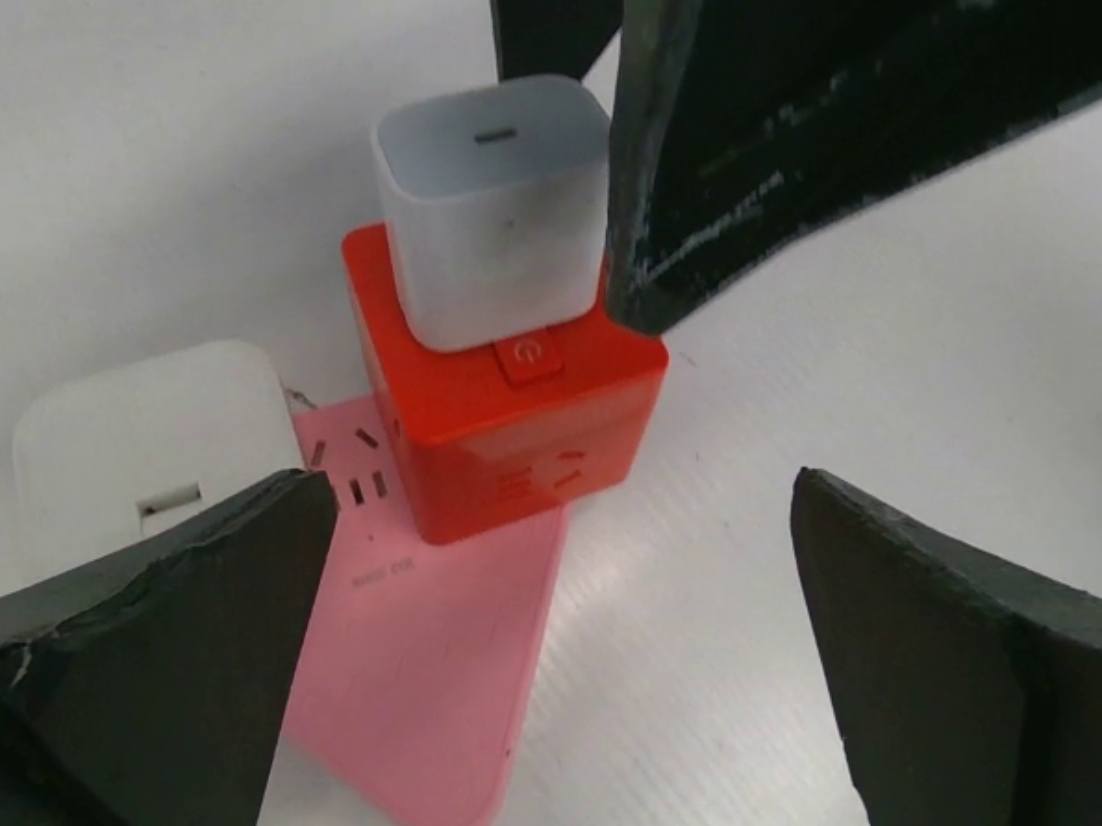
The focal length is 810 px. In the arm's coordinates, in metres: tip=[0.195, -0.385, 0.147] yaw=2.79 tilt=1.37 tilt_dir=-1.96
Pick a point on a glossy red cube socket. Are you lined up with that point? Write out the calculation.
Glossy red cube socket: pixel (517, 413)
Spot straight below the gripper: (512, 577)
Gap right in the picture: about -0.006 m
Gap up in the picture: about 0.020 m
Picture right, in the arm's axes = (cos(yaw), sin(yaw)) = (cos(2.79), sin(2.79)) = (-0.939, 0.344)
Picture up, in the arm's axes = (-sin(yaw), cos(yaw)) = (-0.344, -0.939)
Move = gap right * picture right + gap up * picture up = -0.006 * (-0.939, 0.344) + 0.020 * (-0.344, -0.939) = (-0.001, -0.021) m
New position = tip + move = (0.195, -0.385) + (-0.001, -0.021) = (0.194, -0.406) m
Distance to move = sqrt((-0.001)^2 + (-0.021)^2) = 0.021 m
Lined up (within 0.02 m)? 0.021 >= 0.02, so no
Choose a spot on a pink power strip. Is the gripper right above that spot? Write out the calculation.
Pink power strip: pixel (430, 613)
Spot straight below the gripper: (512, 577)
Gap right in the picture: about -0.019 m
Gap up in the picture: about -0.009 m
Picture right, in the arm's axes = (cos(yaw), sin(yaw)) = (cos(2.79), sin(2.79)) = (-0.939, 0.344)
Picture up, in the arm's axes = (-sin(yaw), cos(yaw)) = (-0.344, -0.939)
Move = gap right * picture right + gap up * picture up = -0.019 * (-0.939, 0.344) + (-0.009) * (-0.344, -0.939) = (0.021, 0.002) m
New position = tip + move = (0.195, -0.385) + (0.021, 0.002) = (0.216, -0.383) m
Distance to move = sqrt(0.021^2 + 0.002^2) = 0.021 m
Lined up (within 0.02 m)? 0.021 >= 0.02, so no
